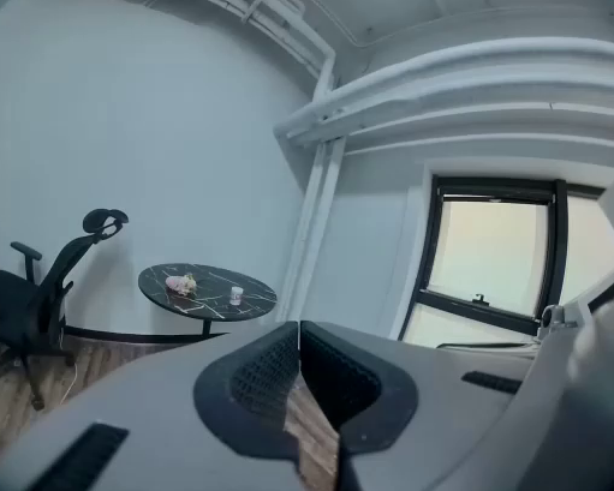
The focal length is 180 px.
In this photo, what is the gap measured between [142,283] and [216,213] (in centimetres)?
80.6

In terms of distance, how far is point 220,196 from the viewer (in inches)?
54.01

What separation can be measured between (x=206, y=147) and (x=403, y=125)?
1.553 m

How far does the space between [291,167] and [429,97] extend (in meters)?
1.345

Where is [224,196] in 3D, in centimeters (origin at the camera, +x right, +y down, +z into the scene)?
(-68.8, -40.6, 139.0)

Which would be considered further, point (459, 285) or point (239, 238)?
point (239, 238)

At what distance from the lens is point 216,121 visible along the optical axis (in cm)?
121.0

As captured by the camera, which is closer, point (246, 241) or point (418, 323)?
point (418, 323)

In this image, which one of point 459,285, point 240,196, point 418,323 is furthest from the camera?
point 240,196

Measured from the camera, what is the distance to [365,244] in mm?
1384

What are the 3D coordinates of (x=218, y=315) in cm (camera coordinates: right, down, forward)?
(-38.1, 30.6, 71.5)

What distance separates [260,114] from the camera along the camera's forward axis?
4.709 ft

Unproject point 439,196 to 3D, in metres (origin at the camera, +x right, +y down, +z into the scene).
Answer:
(1.027, -0.368, 1.211)

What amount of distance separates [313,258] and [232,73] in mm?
1816

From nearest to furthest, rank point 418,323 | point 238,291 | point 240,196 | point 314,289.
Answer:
1. point 238,291
2. point 418,323
3. point 240,196
4. point 314,289

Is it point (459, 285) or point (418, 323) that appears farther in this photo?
point (418, 323)

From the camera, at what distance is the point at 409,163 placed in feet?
3.914

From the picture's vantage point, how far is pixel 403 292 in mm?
1132

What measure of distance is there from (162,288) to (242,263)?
2.759 feet

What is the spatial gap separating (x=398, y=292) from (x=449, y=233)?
0.628m

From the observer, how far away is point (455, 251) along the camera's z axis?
1159mm

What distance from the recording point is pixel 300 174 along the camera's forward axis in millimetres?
1864

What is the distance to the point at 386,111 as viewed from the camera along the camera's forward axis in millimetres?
973
